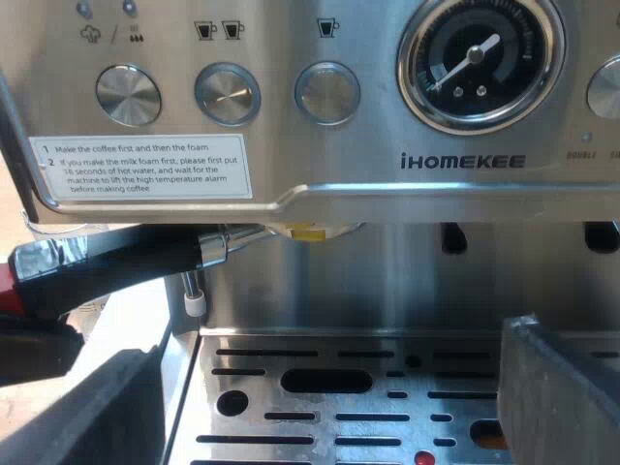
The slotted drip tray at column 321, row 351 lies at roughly 38.6 centimetres from the camera.
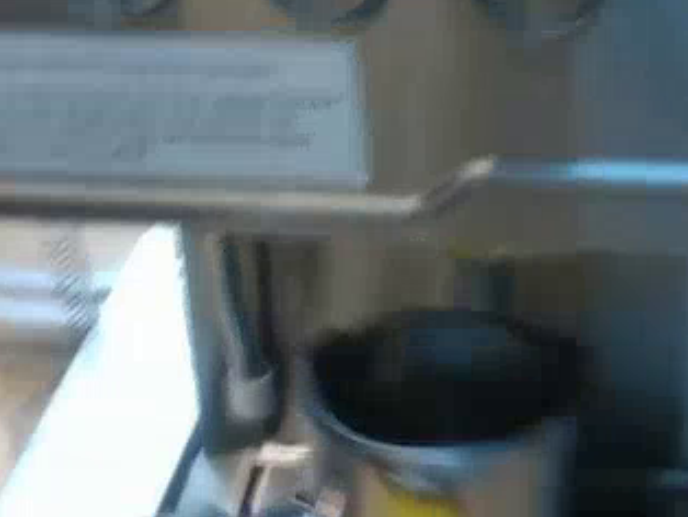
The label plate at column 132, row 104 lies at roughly 21.3 centimetres from the camera.
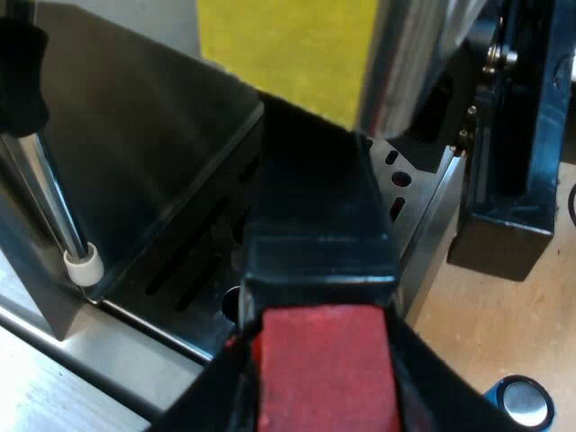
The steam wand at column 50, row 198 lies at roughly 18.5 centimetres from the camera.
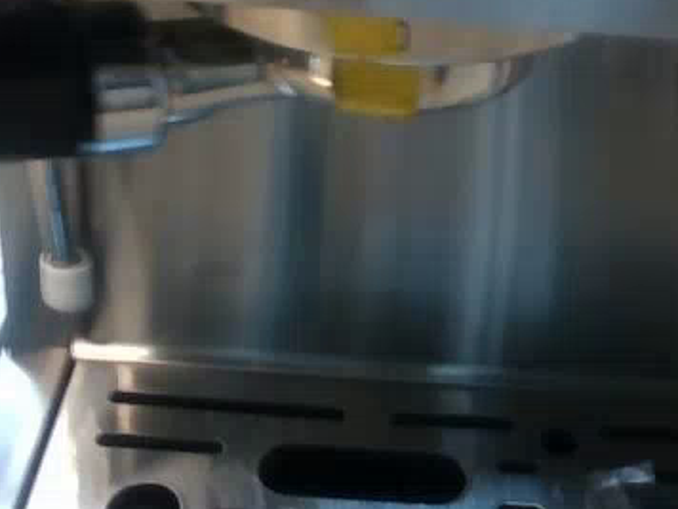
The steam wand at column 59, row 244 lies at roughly 32.1 centimetres from the camera.
